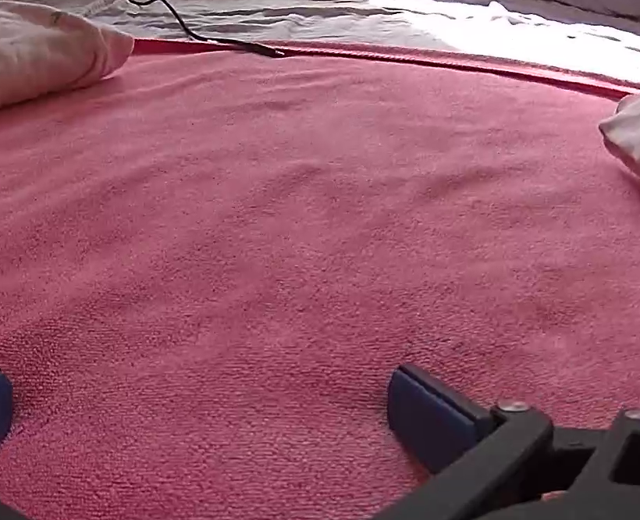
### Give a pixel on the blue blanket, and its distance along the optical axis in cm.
Not in frame

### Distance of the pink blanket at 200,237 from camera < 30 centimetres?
Yep

